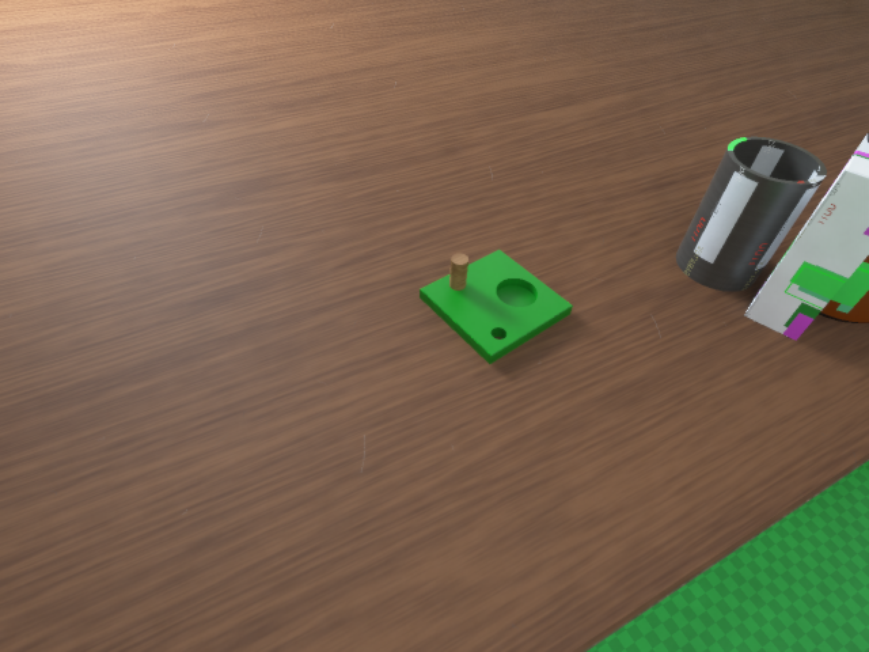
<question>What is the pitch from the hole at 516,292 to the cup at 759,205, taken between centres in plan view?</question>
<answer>Approx. 0.161 m</answer>
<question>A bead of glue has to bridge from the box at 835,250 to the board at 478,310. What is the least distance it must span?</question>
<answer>Approx. 0.119 m</answer>
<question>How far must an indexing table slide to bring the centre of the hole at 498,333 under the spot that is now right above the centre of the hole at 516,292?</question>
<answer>Approx. 0.040 m</answer>
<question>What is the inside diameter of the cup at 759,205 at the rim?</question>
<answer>Approx. 0.050 m</answer>
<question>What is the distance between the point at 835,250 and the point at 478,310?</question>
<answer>Approx. 0.205 m</answer>
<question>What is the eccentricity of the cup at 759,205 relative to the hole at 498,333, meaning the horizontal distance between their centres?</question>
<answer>Approx. 0.188 m</answer>
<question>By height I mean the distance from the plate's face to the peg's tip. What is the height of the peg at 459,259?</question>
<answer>Approx. 0.023 m</answer>
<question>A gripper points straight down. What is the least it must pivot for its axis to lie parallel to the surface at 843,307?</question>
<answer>Approx. 0°</answer>
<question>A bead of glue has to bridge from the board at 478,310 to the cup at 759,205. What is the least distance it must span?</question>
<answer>Approx. 0.102 m</answer>
